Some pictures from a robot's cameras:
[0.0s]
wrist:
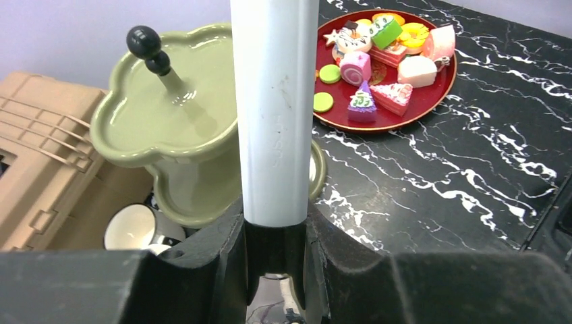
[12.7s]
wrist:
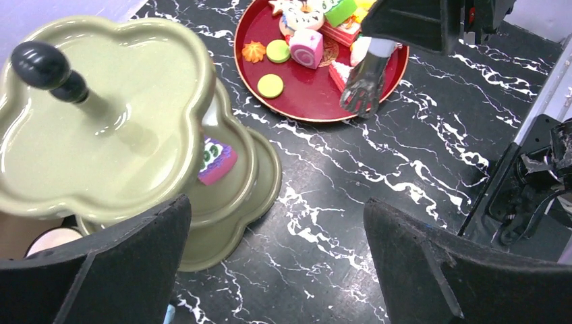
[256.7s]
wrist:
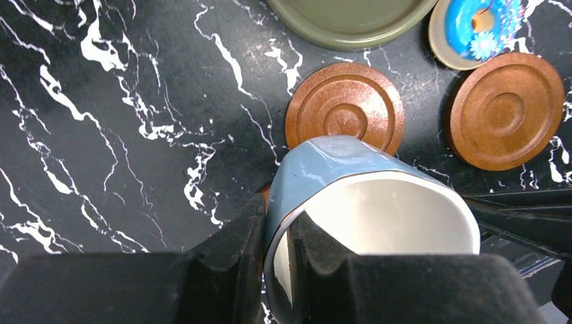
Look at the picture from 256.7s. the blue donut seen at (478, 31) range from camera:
23.3 centimetres
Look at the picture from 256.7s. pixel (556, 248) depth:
11.1 centimetres
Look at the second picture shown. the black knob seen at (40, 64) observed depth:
17.3 centimetres
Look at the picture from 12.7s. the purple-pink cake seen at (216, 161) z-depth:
31.3 centimetres
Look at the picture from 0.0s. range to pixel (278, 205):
10.3 centimetres
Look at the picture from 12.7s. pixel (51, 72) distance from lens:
17.7 centimetres
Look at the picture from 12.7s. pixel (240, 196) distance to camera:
32.3 centimetres
